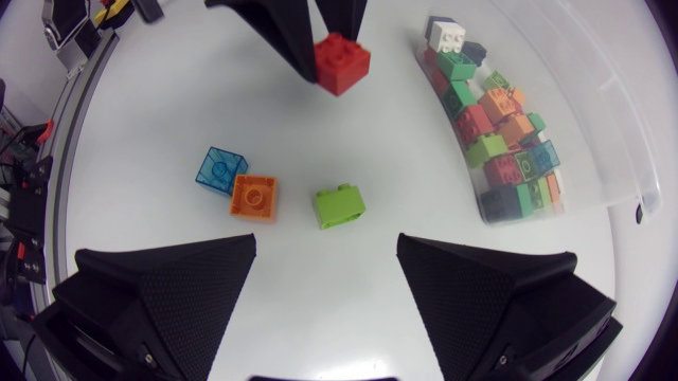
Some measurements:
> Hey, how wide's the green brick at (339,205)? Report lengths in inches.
Somewhere near 0.9 in.
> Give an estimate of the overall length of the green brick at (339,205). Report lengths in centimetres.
Looks like 3.4 cm.
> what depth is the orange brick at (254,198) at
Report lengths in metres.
0.178 m from the camera.
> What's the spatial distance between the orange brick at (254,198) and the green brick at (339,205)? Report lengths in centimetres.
I'd say 6.6 cm.
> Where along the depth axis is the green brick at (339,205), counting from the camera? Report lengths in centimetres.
16.2 cm, roughly.
